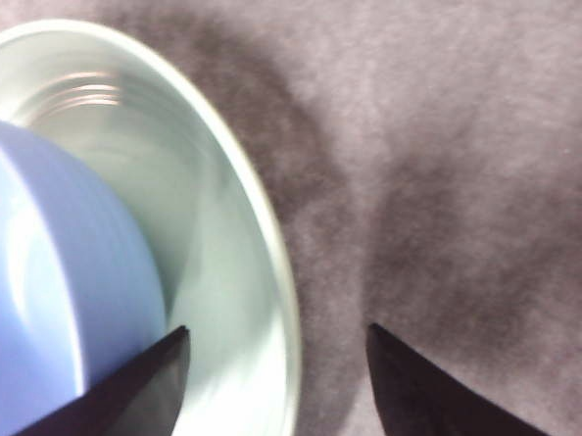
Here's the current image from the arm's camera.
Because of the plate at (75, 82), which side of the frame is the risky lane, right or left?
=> Left.
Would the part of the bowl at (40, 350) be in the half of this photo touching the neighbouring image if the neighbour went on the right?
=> No.
